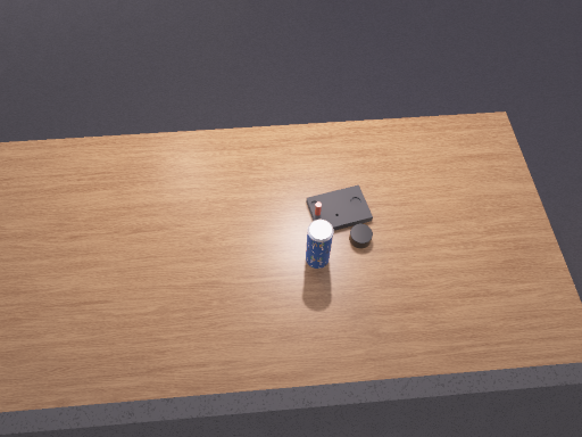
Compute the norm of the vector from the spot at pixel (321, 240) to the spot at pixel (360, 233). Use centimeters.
16 centimeters
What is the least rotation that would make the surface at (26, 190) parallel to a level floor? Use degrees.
0 degrees
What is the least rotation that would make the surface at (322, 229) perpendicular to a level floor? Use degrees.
90 degrees
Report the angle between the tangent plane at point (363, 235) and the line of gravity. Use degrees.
89 degrees
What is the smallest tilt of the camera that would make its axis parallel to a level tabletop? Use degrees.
59 degrees
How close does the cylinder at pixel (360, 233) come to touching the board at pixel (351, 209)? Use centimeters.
1 centimeter
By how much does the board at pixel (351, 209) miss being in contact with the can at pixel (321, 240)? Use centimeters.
3 centimeters
